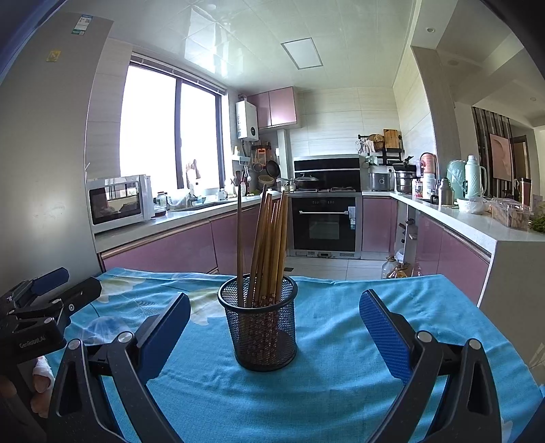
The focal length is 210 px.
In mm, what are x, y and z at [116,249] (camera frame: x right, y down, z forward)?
(-635, 56, 669)

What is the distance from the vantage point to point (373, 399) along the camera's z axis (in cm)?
14.7

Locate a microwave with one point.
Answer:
(119, 203)

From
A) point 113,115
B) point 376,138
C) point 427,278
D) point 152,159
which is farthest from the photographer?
point 376,138

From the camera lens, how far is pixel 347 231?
2.315 m

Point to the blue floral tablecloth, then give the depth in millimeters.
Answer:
(341,392), 167 millimeters

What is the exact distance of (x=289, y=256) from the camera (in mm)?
2664

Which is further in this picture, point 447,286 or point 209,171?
point 209,171

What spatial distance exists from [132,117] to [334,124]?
2458 mm

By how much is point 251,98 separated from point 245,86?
0.317 meters

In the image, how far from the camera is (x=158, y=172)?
1583 millimetres

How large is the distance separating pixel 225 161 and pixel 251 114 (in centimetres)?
76.8

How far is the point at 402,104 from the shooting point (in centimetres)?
183.0

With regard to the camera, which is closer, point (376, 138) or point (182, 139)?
point (182, 139)

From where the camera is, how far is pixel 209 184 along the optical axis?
7.642ft

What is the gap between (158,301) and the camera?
37.5 cm

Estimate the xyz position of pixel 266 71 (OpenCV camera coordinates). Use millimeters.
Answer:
(-82, -1928, 1902)

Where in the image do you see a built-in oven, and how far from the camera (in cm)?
(324, 222), 239.7 cm

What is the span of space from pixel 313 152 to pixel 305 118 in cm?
53.8

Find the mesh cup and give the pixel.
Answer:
(259, 327)

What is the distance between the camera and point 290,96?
2.387 metres
